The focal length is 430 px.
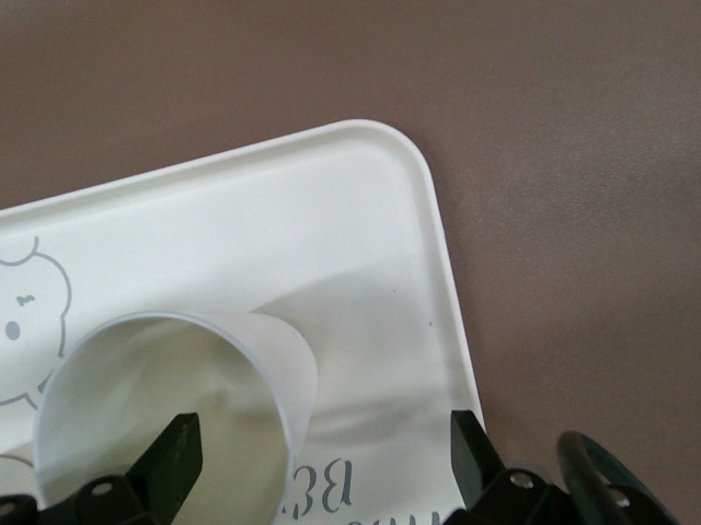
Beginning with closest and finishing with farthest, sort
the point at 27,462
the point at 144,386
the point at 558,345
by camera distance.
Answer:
the point at 144,386
the point at 558,345
the point at 27,462

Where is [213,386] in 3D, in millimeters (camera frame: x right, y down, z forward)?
(-65, 57, 195)

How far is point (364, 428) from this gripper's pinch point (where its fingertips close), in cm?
3.6

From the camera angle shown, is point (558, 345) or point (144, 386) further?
point (558, 345)

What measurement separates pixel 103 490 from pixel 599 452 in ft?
0.42

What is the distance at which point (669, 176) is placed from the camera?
0.589ft

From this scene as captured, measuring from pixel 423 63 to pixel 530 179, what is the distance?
72 mm

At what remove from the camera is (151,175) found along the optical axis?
19.6cm

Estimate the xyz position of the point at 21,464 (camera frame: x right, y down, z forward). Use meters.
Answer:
(-0.167, 0.101, 0.211)

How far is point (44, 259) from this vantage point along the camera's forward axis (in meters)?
0.21

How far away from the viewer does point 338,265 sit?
194 millimetres

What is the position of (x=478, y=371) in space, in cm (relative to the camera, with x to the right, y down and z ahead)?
(5.6, 4.8, 18.9)

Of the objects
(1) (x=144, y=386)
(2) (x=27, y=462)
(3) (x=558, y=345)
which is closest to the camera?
(1) (x=144, y=386)

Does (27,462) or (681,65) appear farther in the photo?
(27,462)

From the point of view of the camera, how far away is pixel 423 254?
0.617ft

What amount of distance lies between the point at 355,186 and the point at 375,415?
0.10 metres

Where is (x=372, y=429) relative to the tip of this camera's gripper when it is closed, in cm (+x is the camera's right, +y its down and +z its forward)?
(2.0, 1.5, 2.8)

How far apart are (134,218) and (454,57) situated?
0.556 ft

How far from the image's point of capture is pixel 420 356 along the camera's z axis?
0.620 feet

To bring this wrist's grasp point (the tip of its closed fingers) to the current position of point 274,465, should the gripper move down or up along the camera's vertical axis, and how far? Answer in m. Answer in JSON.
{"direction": "down", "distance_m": 0.024}

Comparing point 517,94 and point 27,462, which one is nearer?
point 517,94

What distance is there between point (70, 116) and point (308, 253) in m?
0.14

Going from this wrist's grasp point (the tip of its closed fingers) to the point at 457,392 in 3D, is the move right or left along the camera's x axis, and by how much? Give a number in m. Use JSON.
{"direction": "right", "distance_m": 0.057}

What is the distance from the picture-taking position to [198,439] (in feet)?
0.48

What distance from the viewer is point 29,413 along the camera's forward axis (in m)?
0.21

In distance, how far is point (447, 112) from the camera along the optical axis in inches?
7.54

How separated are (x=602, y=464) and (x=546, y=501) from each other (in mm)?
22
